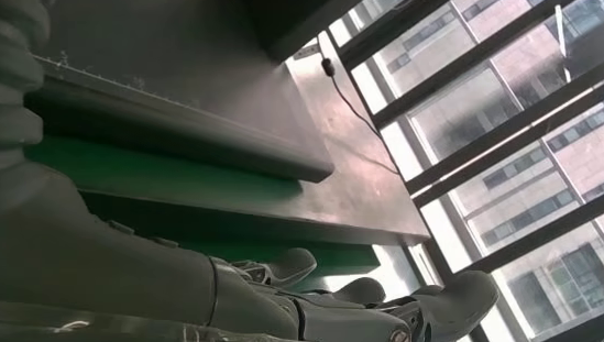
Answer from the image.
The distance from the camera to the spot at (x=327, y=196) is 0.52 m.
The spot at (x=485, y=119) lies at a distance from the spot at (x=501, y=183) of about 0.41 m.
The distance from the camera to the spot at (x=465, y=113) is 2.90 m.
